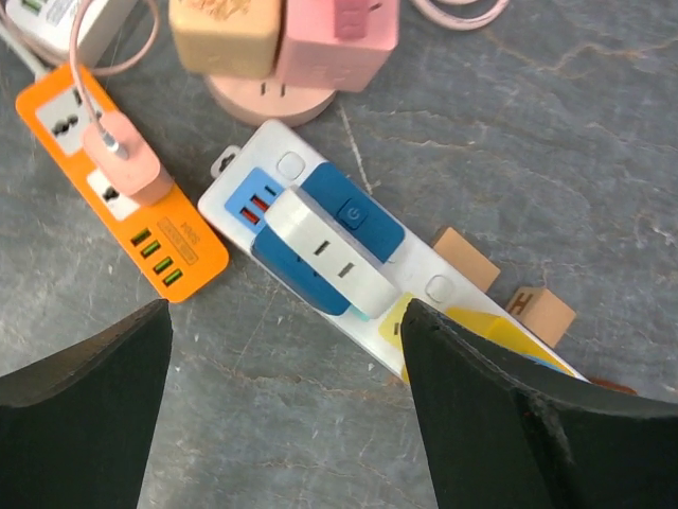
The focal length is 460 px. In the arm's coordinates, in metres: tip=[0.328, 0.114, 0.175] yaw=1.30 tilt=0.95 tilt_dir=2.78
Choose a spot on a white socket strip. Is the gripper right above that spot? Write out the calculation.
White socket strip: at (438, 280)
Going straight down, the gripper lands at: (257, 293)
Gap right in the image ~ 0.117 m
Gap up in the image ~ 0.010 m
Image right, in the arm's axes = (cos(yaw), sin(yaw)) = (cos(1.30), sin(1.30)) = (0.267, 0.964)
Image up, in the arm's axes = (-sin(yaw), cos(yaw)) = (-0.964, 0.267)
Move = gap right * image right + gap up * image up = 0.117 * (0.267, 0.964) + 0.010 * (-0.964, 0.267) = (0.022, 0.115) m
Target = tip + move = (0.328, 0.114) + (0.022, 0.115) = (0.350, 0.229) m
Length of the move = sqrt(0.022**2 + 0.115**2) = 0.117 m
Lined up (within 0.02 m)? 0.117 >= 0.02, so no
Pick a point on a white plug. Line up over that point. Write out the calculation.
White plug: at (325, 249)
Going straight down, the gripper lands at: (257, 293)
Gap right in the image ~ 0.019 m
Gap up in the image ~ 0.021 m
Image right, in the arm's axes = (cos(yaw), sin(yaw)) = (cos(1.30), sin(1.30)) = (0.267, 0.964)
Image up, in the arm's axes = (-sin(yaw), cos(yaw)) = (-0.964, 0.267)
Move = gap right * image right + gap up * image up = 0.019 * (0.267, 0.964) + 0.021 * (-0.964, 0.267) = (-0.015, 0.024) m
Target = tip + move = (0.328, 0.114) + (-0.015, 0.024) = (0.313, 0.138) m
Length of the move = sqrt((-0.015)**2 + 0.024**2) = 0.028 m
Already lined up (within 0.02 m)? 0.028 >= 0.02, so no
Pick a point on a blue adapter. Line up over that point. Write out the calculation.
Blue adapter: at (368, 217)
Going straight down, the gripper lands at: (257, 293)
Gap right in the image ~ 0.052 m
Gap up in the image ~ 0.041 m
Image right, in the arm's axes = (cos(yaw), sin(yaw)) = (cos(1.30), sin(1.30)) = (0.267, 0.964)
Image up, in the arm's axes = (-sin(yaw), cos(yaw)) = (-0.964, 0.267)
Move = gap right * image right + gap up * image up = 0.052 * (0.267, 0.964) + 0.041 * (-0.964, 0.267) = (-0.026, 0.061) m
Target = tip + move = (0.328, 0.114) + (-0.026, 0.061) = (0.302, 0.175) m
Length of the move = sqrt((-0.026)**2 + 0.061**2) = 0.066 m
Already lined up (within 0.02 m)? 0.066 >= 0.02, so no
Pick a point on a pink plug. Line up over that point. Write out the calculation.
Pink plug: at (129, 159)
Going straight down, the gripper lands at: (257, 293)
Gap right in the image ~ -0.070 m
Gap up in the image ~ 0.072 m
Image right, in the arm's axes = (cos(yaw), sin(yaw)) = (cos(1.30), sin(1.30)) = (0.267, 0.964)
Image up, in the arm's axes = (-sin(yaw), cos(yaw)) = (-0.964, 0.267)
Move = gap right * image right + gap up * image up = -0.070 * (0.267, 0.964) + 0.072 * (-0.964, 0.267) = (-0.088, -0.048) m
Target = tip + move = (0.328, 0.114) + (-0.088, -0.048) = (0.240, 0.066) m
Length of the move = sqrt((-0.088)**2 + (-0.048)**2) = 0.100 m
Already lined up (within 0.02 m)? 0.100 >= 0.02, so no
